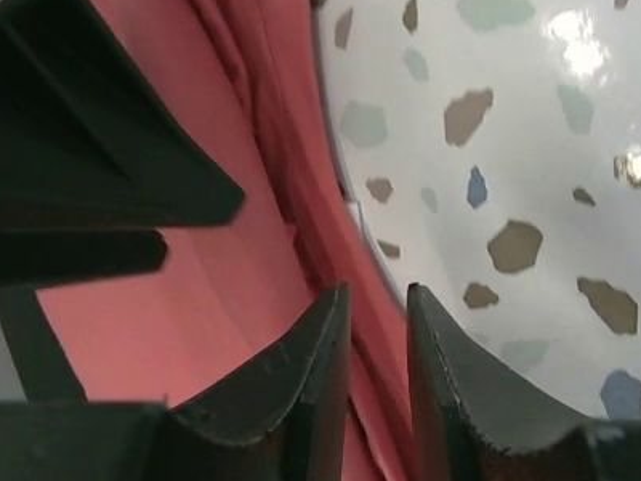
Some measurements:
Say the depth of pixel 253,26. Use centimeters. Number only. Answer: 22.2
Would you say pixel 364,175 lies more than 40 cm from where the camera is? Answer: nope
what depth is pixel 324,367 at
Use centimeters. Number only. Answer: 9.6
Distance of pixel 598,383 from the lens? Use centimeters. Number only. Answer: 16.8
Estimate the distance that separates pixel 169,186 and pixel 364,175. Use centimeters. Number only. Answer: 6.8
How far is pixel 380,438 from me, looking through this camera? Use centimeters. Number only. Answer: 21.1
Which is the more faraway one, pixel 359,424 or pixel 169,186? Answer: pixel 359,424
